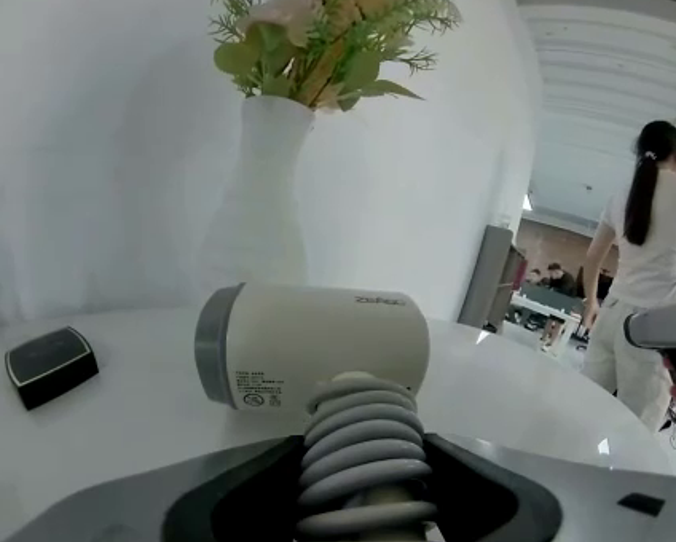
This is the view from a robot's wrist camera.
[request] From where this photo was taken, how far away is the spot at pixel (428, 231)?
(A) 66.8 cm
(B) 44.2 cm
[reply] (A) 66.8 cm
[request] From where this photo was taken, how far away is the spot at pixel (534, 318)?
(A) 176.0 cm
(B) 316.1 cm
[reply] (B) 316.1 cm
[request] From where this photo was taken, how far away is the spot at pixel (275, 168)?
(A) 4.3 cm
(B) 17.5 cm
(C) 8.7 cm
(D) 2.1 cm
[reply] (B) 17.5 cm
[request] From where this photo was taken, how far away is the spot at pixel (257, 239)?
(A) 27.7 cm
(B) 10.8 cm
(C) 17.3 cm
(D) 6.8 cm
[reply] (C) 17.3 cm
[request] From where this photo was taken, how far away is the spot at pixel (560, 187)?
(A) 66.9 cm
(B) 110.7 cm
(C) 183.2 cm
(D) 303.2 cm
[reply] (D) 303.2 cm
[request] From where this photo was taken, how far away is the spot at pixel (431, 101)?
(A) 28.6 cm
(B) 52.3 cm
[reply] (B) 52.3 cm
